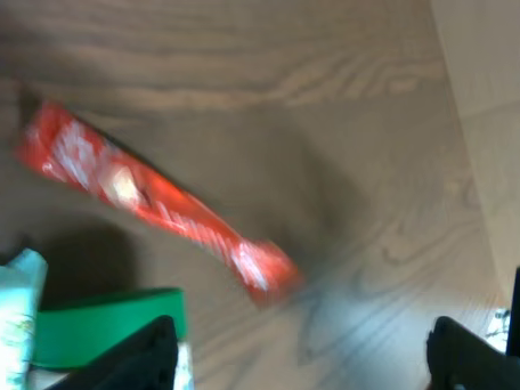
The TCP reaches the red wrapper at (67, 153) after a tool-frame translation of 13 cm left, 1 cm up and 12 cm forward.
